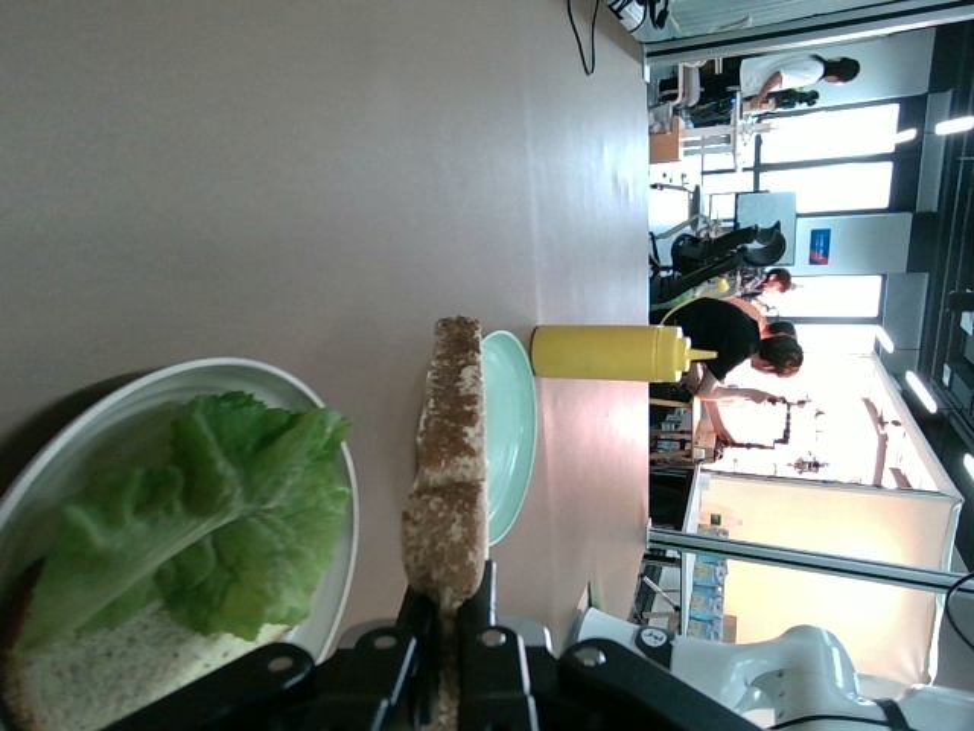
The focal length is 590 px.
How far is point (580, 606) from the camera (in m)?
0.989
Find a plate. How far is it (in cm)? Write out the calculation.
Location: (509, 376)
Endpoints: (507, 332), (514, 519)
Size in the image = sqrt((514 - 507)^2 + (519 - 332)^2) = 187 px
Real size: about 19.3 cm
Distance = focal length * real size / size in the image = 590 * 19.3 / 187 = 60.9 cm
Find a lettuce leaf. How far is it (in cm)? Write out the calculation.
Location: (224, 532)
Endpoints: (62, 525), (345, 510)
Size in the image = sqrt((345 - 62)^2 + (525 - 510)^2) = 283 px
Real size: about 12.8 cm
Distance = focal length * real size / size in the image = 590 * 12.8 / 283 = 26.7 cm
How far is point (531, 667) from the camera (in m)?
0.115
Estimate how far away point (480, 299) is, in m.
0.576
